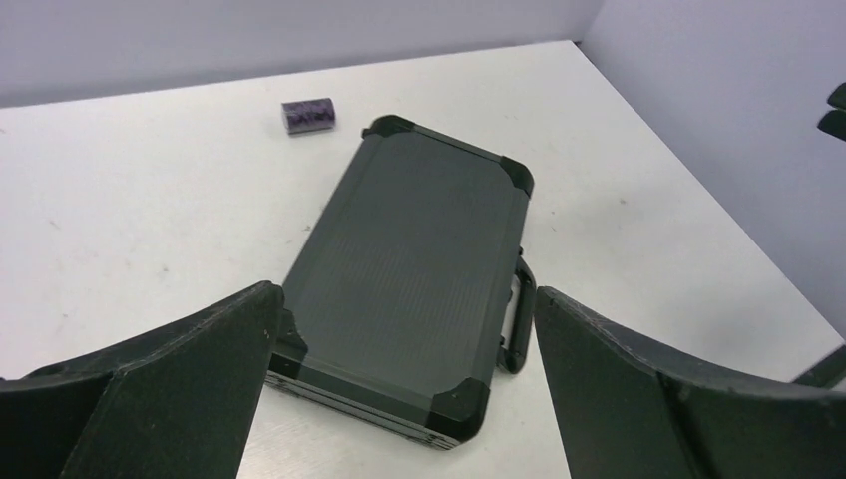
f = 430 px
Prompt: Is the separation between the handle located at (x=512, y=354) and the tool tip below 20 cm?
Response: Nope.

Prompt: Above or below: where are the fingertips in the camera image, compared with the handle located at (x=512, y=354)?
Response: Above.

